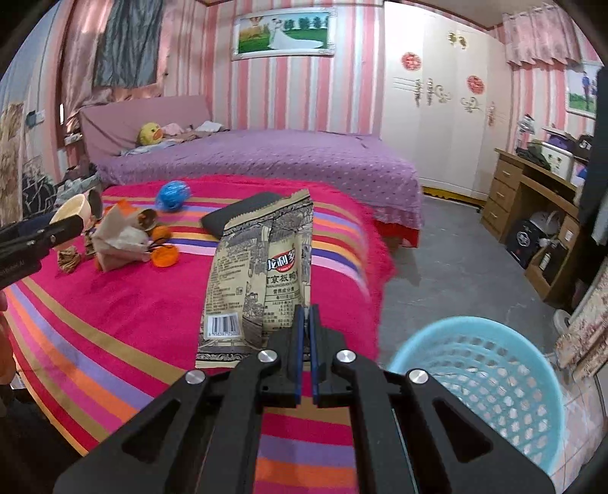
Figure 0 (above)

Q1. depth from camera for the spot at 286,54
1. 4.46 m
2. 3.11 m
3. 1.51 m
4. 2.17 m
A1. 4. 2.17 m

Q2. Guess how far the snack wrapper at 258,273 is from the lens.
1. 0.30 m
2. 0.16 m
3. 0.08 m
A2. 2. 0.16 m

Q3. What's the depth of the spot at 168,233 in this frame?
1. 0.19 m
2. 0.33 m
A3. 2. 0.33 m

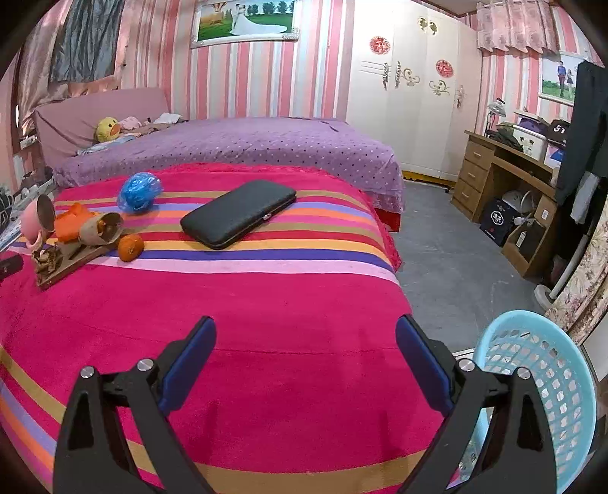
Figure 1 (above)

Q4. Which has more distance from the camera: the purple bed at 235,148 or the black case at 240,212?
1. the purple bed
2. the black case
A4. 1. the purple bed

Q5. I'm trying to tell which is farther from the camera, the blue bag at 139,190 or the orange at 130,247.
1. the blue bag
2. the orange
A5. 1. the blue bag

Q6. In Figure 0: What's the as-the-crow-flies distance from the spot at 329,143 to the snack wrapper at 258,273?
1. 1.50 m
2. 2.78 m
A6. 1. 1.50 m

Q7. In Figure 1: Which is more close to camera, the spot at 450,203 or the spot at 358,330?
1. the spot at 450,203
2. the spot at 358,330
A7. 2. the spot at 358,330

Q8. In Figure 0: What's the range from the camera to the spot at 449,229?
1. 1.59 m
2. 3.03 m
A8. 1. 1.59 m

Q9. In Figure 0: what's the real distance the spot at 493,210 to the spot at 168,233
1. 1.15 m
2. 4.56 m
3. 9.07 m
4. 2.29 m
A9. 4. 2.29 m

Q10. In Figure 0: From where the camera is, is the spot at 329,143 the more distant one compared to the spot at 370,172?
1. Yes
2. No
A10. 1. Yes

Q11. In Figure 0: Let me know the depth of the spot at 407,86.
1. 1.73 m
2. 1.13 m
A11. 1. 1.73 m

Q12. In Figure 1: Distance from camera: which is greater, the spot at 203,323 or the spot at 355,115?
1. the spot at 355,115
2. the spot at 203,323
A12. 1. the spot at 355,115

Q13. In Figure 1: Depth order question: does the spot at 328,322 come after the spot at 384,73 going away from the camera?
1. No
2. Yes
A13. 1. No

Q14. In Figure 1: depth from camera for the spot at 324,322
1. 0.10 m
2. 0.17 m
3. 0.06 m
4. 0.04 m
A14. 2. 0.17 m

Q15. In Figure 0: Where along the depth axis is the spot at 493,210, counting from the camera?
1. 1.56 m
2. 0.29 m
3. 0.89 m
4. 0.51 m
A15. 1. 1.56 m

